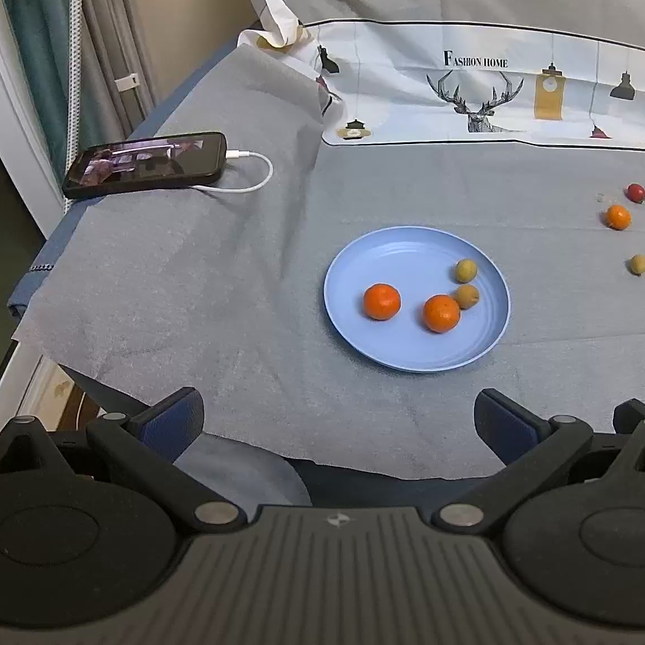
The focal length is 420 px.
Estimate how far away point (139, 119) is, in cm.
79.8
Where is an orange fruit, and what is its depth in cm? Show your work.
Pixel: (380, 299)
Opposite edges: (362, 302), (400, 302)
Apparent size = 400 - 362 = 38 px
Physical size ≈ 3.8 cm
Depth = focal length · physical size / apparent size = 420 · 3.8 / 38 = 42.0 cm
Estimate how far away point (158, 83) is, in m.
0.96
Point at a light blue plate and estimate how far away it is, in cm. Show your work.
Pixel: (414, 259)
Opposite edges: (324, 299), (509, 299)
Apparent size = 509 - 324 = 185 px
Physical size ≈ 19.7 cm
Depth = focal length · physical size / apparent size = 420 · 19.7 / 185 = 44.7 cm
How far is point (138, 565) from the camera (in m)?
0.04
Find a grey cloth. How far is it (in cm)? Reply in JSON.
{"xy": [171, 289], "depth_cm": 29.4}
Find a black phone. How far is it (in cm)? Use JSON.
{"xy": [180, 160], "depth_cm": 35.6}
